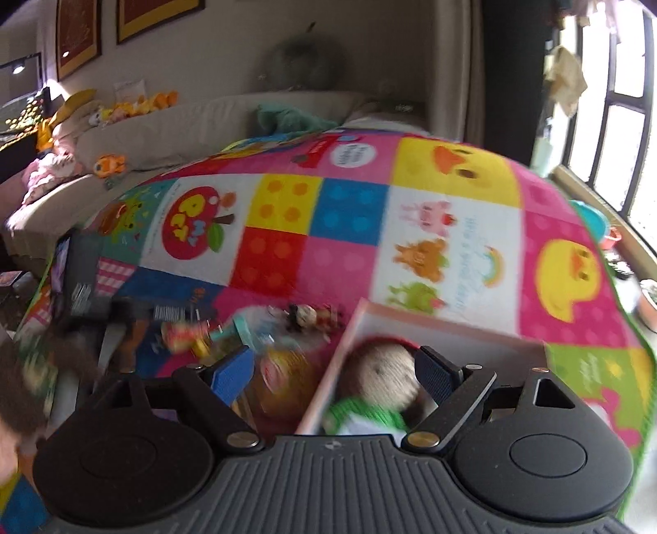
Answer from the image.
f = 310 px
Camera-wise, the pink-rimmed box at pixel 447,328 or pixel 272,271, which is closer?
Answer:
Of the pink-rimmed box at pixel 447,328 and pixel 272,271, the lower depth value goes to the pink-rimmed box at pixel 447,328.
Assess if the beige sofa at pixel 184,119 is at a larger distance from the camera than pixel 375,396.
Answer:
yes
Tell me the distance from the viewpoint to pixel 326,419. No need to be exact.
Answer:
In this image, the depth of pixel 326,419 is roughly 230 mm.
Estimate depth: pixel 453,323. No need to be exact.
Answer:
Pixel 453,323 appears at a camera distance of 268 mm.
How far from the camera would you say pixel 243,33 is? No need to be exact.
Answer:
Looking through the camera, pixel 243,33 is about 996 mm away.
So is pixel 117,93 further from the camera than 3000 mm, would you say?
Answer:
no
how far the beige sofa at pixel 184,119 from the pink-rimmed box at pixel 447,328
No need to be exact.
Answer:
As the crow flies, the beige sofa at pixel 184,119 to the pink-rimmed box at pixel 447,328 is 1328 mm.
